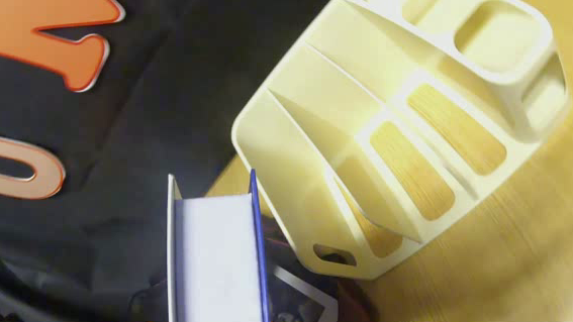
The distance between the lens and the spot at pixel 260,3 is 0.474 m.
The distance between the camera and the spot at pixel 61,203 comes out to 0.631 m.
The spot at pixel 0,88 appears at a camera distance of 0.384 m.
The spot at pixel 422,11 and the spot at pixel 33,311 differ in depth, and the closer of them is the spot at pixel 422,11.
Judging by eye, the spot at pixel 366,171 is 0.458 m from the camera.
Measured from the camera, the spot at pixel 447,314 is 0.295 m away.
The Euclidean distance from the spot at pixel 422,11 to the spot at pixel 366,171 measures 0.260 m.
